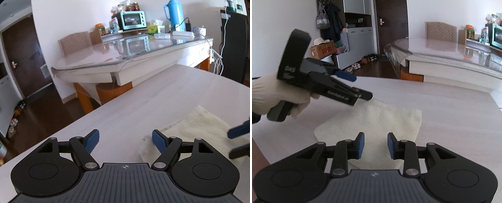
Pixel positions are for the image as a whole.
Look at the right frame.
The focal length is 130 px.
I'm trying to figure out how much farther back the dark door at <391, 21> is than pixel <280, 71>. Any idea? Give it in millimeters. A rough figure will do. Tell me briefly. Close to 2627mm.
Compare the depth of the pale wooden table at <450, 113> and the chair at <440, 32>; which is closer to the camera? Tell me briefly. The pale wooden table is nearer the lens.
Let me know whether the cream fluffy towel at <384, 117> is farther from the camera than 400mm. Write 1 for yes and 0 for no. 0
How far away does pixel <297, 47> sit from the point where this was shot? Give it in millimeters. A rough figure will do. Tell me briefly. Depth: 124mm.
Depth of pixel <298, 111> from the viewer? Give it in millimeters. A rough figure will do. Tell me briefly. 197mm.
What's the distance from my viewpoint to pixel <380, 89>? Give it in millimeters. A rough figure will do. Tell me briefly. It's roughly 341mm from the lens.
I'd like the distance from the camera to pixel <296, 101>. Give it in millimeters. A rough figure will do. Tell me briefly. Estimated at 173mm.
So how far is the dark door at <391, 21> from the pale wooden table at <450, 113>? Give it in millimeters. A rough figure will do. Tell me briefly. ~3309mm
